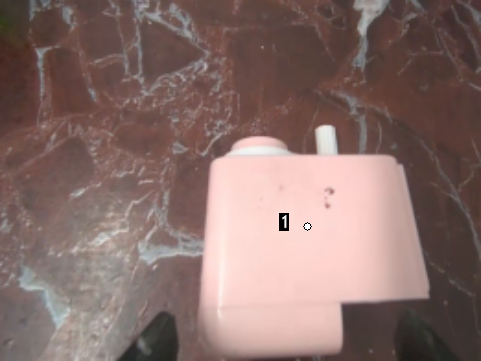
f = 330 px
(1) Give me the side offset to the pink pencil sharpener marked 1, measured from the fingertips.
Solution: right 0.7 centimeters
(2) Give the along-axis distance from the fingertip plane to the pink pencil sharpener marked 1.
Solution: around 2.8 centimeters
